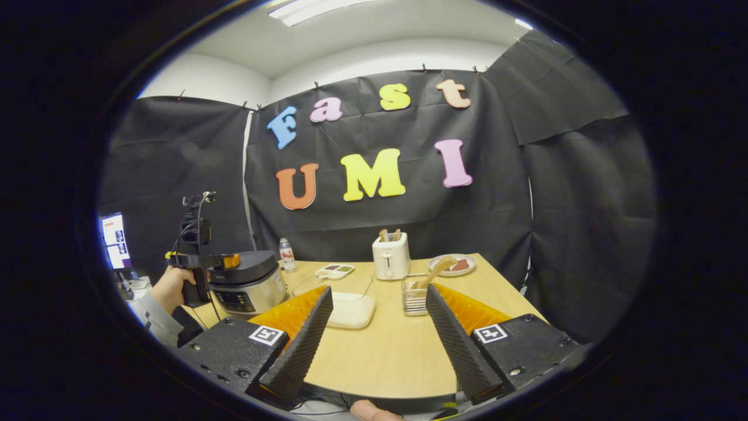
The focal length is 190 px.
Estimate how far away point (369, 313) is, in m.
0.44
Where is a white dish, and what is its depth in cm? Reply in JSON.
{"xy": [450, 272], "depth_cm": 63.7}
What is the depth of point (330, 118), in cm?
109.2
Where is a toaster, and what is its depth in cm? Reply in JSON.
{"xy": [390, 252], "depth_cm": 67.1}
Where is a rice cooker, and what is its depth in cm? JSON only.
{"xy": [248, 285], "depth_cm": 38.3}
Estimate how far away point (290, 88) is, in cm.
129.1
